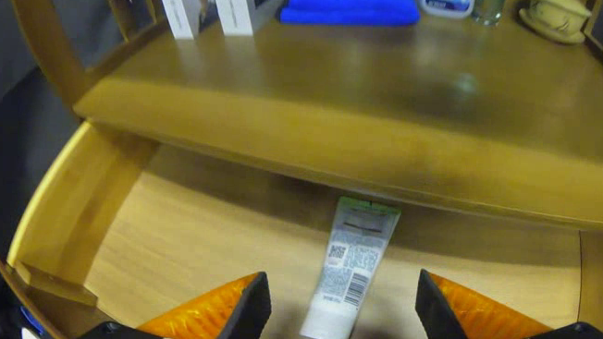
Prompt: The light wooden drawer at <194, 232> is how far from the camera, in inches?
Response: 10.8in

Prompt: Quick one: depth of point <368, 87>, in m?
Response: 0.195m

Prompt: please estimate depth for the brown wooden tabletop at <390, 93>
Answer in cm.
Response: 18.8cm

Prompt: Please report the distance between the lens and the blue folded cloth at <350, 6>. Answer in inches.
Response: 9.8in

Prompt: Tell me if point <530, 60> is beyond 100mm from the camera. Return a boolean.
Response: true

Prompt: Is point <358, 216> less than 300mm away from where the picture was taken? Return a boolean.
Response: true

